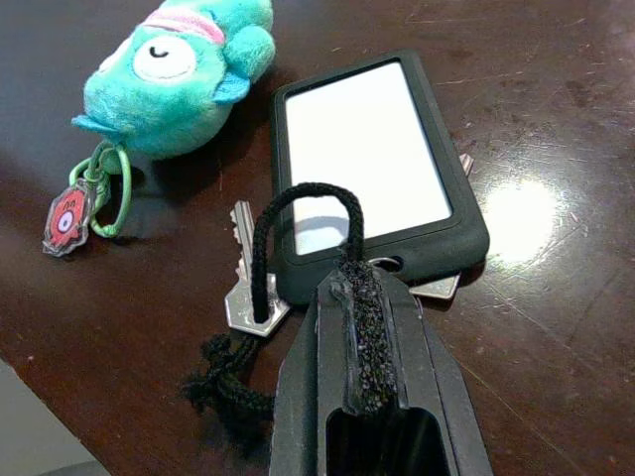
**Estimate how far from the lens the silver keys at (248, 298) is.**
The depth of the silver keys at (248, 298) is 0.128 meters.

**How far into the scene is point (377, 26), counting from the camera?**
The camera is separated from point (377, 26) by 0.193 meters.

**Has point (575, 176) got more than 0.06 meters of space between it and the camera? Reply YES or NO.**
YES

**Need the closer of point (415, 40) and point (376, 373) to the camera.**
Point (415, 40) and point (376, 373) differ in depth, and the closer of them is point (376, 373).

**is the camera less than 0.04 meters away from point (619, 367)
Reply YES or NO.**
NO

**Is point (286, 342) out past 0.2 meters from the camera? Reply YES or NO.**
NO

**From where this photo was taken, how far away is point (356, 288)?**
The z-distance from the camera to point (356, 288) is 0.089 meters.

